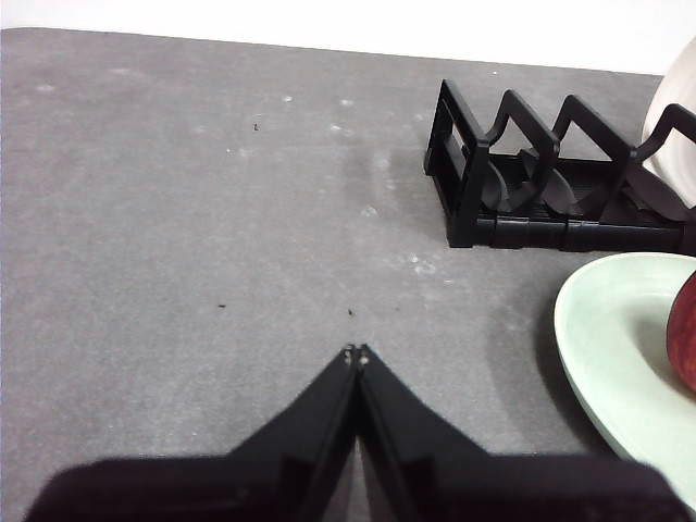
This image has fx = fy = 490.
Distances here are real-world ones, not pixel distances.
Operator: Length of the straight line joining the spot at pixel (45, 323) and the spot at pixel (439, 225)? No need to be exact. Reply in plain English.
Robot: 25 cm
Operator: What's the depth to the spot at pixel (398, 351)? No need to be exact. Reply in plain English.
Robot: Looks like 26 cm.
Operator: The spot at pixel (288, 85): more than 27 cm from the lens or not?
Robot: Yes.
